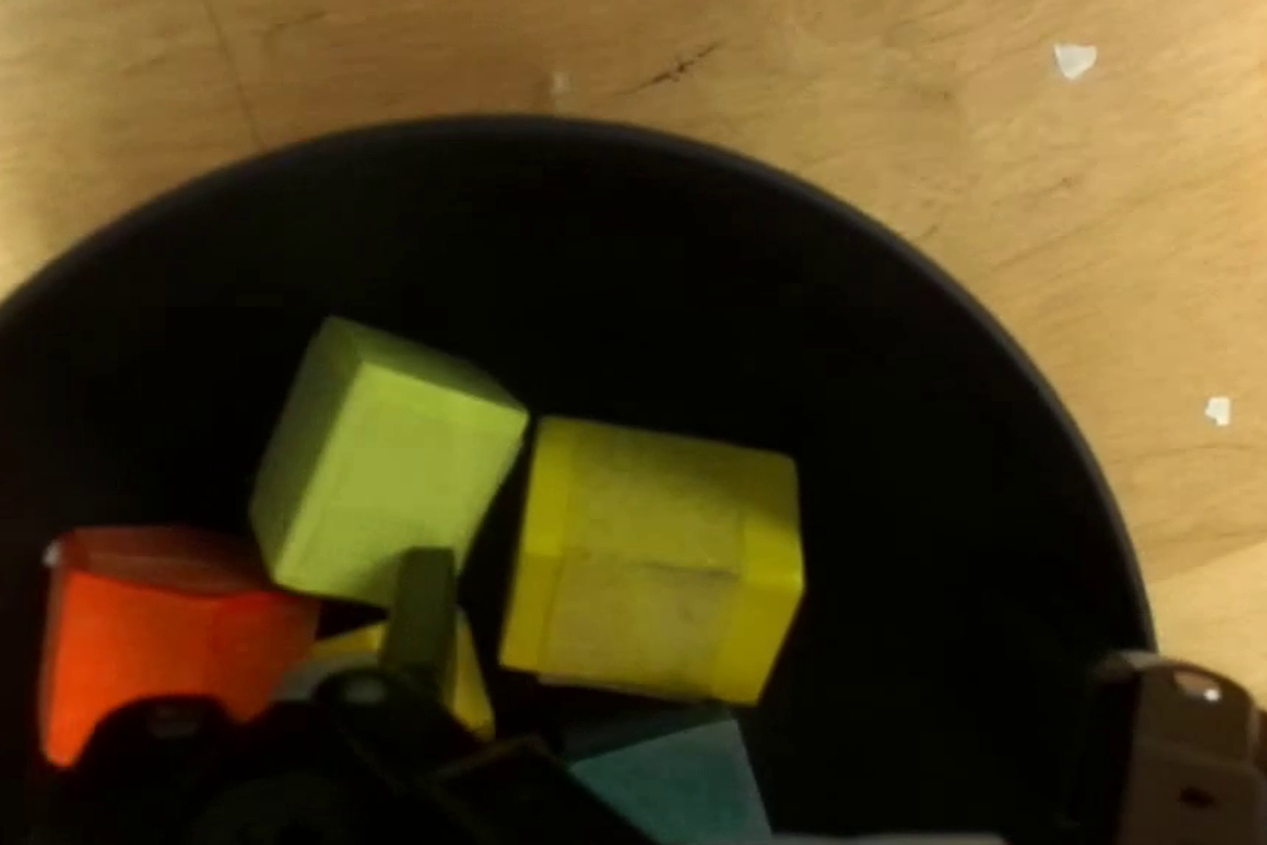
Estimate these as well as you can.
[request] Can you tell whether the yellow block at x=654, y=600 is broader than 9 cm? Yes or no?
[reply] No.
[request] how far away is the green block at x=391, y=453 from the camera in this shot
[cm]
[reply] About 14.4 cm.
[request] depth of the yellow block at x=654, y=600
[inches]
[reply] About 6.0 in.
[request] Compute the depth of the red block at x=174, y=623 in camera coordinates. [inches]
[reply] About 5.7 in.
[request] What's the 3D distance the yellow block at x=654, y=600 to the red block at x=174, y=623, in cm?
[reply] About 6.6 cm.
